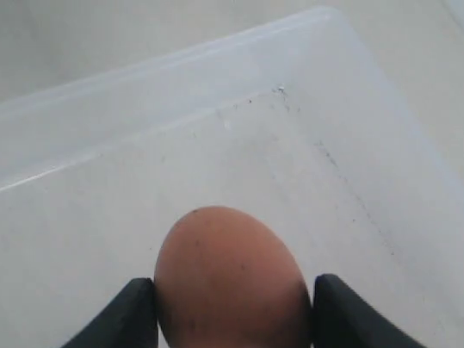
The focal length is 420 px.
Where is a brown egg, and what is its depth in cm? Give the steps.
Pixel: (232, 292)
Opposite edges: (159, 313), (307, 295)
Size in pixels = √((307 - 159)² + (313 - 295)²) = 149 px
Actual size ≈ 3.9 cm
Distance = focal length · actual size / size in pixels = 420 · 3.9 / 149 = 11.0 cm
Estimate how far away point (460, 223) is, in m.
0.27
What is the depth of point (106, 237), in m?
0.20
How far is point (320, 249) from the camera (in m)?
0.23
